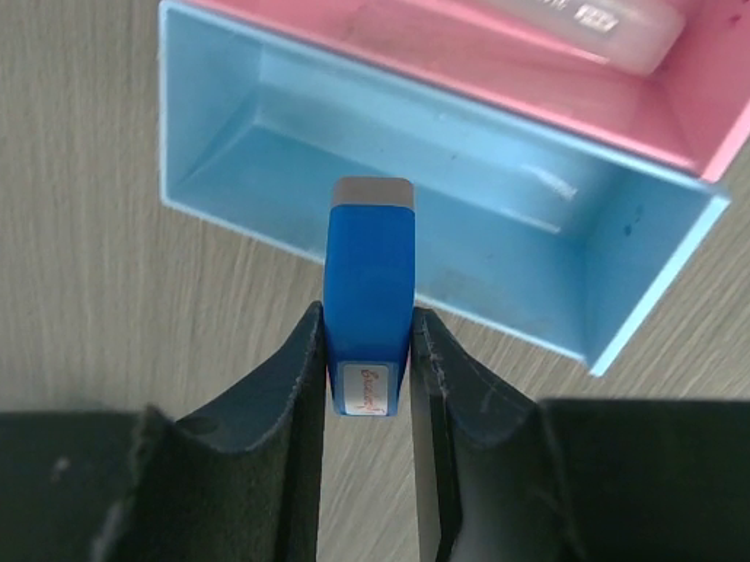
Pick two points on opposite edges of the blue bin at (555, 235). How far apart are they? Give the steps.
Real size ≈ 16.4 cm
Edge pixels: (161, 85), (667, 285)
Size in the image = sqrt((667 - 161)^2 + (285 - 85)^2) = 544 px
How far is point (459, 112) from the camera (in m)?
0.23
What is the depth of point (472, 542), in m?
0.07
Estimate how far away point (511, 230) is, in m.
0.24
